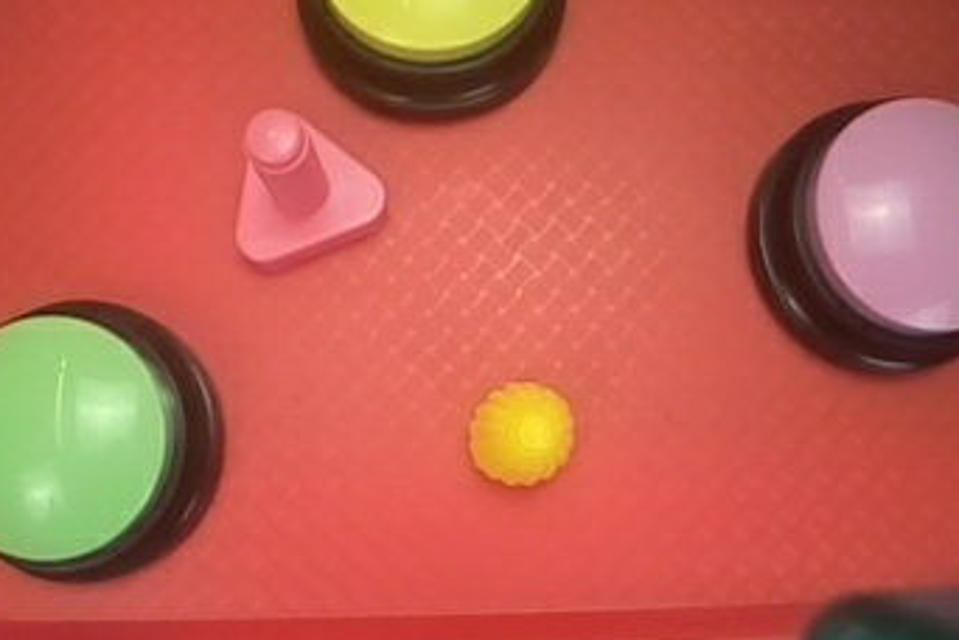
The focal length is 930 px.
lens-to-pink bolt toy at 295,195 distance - 289 mm.
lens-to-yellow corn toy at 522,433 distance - 277 mm.
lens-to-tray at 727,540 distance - 300 mm.
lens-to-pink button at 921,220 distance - 268 mm.
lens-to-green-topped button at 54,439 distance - 253 mm.
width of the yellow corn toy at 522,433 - 32 mm.
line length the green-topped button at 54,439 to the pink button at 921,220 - 256 mm.
